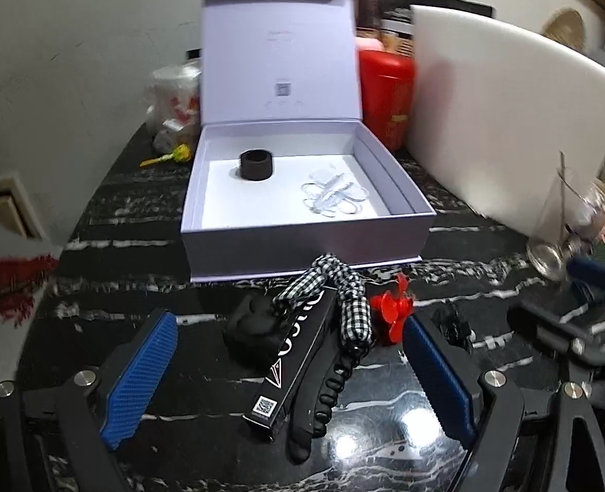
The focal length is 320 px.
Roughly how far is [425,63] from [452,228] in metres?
0.247

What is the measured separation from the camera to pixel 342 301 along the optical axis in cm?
23.3

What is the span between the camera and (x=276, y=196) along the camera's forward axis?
1.207ft

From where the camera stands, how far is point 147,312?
0.792ft

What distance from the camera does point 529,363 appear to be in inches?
8.44

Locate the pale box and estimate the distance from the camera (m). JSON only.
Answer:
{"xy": [308, 232], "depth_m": 0.254}

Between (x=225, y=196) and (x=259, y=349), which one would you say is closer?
(x=259, y=349)

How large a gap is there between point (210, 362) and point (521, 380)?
0.258 metres

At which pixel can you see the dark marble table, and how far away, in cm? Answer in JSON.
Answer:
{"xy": [390, 432], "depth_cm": 18.3}

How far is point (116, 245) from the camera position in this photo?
294mm

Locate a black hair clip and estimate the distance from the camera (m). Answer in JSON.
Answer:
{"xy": [324, 397], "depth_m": 0.188}

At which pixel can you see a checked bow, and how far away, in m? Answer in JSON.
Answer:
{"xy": [339, 289], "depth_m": 0.241}

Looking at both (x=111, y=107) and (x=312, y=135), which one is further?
(x=111, y=107)

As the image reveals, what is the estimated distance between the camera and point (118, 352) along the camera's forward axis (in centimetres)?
8.0

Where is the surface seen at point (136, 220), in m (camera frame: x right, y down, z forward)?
(-0.192, -0.027, 0.326)

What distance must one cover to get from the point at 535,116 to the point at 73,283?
1.735 ft

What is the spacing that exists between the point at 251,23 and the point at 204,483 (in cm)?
50.9

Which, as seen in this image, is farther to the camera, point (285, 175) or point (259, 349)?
point (285, 175)

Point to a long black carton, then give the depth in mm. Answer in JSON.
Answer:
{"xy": [293, 364], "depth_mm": 192}

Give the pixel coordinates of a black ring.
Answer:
[256,164]

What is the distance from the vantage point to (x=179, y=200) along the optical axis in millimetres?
359

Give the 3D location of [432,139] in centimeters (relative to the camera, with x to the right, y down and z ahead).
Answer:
(19.2, -15.3, 41.3)

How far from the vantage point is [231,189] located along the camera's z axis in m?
0.375
